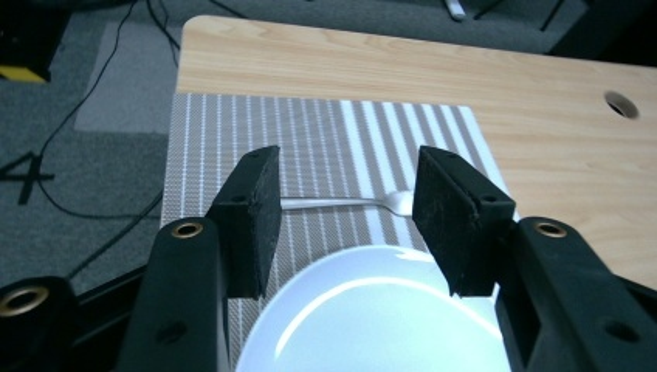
Q: How much distance separates the camera from the striped mat near column 326, row 140?
A: 305mm
Q: Am I right that the point at column 165, row 239 is closer to the camera than the plate near column 372, row 326, or not? (Y/N)
A: Y
Q: Say how far the striped mat near column 326, row 140 is from the plate near column 372, row 326.
A: 160mm
Q: Along the viewing direction, how far away is the fork near column 349, row 203?
A: 276mm
Q: ok so the point at column 574, row 251 and the point at column 416, row 99, which one is further away from the camera in this shot
A: the point at column 416, row 99
Q: What's the range from the camera to the point at column 191, row 179?
A: 258mm
Q: What is the distance between the fork near column 349, row 203 and the point at column 191, row 179, measured point to point?
A: 125mm
